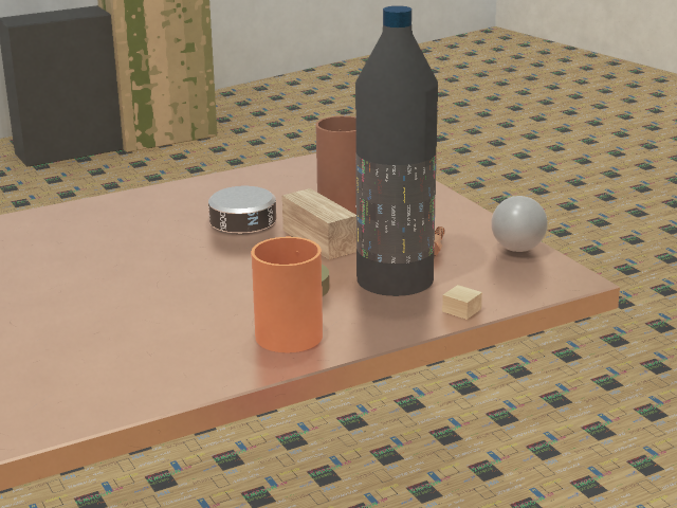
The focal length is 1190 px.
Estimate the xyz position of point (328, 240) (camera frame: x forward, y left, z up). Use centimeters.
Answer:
(140.5, 1.2, 1.6)

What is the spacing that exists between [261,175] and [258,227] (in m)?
0.205

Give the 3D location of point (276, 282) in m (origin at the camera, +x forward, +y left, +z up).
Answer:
(1.183, 0.061, -0.028)

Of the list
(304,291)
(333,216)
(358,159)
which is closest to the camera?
(304,291)

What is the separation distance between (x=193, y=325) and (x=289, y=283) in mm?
146

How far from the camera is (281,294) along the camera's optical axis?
3.897 feet

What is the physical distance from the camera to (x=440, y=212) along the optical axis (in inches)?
60.83

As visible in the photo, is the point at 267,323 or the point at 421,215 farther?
the point at 421,215

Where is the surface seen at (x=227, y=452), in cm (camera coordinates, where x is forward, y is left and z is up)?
(256.9, 23.8, -42.6)

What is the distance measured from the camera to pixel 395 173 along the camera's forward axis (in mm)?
1267

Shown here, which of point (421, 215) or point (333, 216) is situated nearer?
point (421, 215)

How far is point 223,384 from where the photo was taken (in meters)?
1.160

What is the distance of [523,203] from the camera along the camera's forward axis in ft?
4.591

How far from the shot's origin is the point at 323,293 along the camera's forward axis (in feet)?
4.360

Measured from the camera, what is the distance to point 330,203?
1.450 metres

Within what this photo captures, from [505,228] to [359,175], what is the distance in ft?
0.680

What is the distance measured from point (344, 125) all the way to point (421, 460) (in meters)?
1.164

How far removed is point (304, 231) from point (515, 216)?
256 mm

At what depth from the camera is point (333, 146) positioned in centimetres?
149.9

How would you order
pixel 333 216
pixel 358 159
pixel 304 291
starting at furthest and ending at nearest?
1. pixel 333 216
2. pixel 358 159
3. pixel 304 291

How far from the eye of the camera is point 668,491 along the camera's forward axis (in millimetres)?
2421

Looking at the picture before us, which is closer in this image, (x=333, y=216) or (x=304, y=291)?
(x=304, y=291)

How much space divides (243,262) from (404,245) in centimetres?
21.5
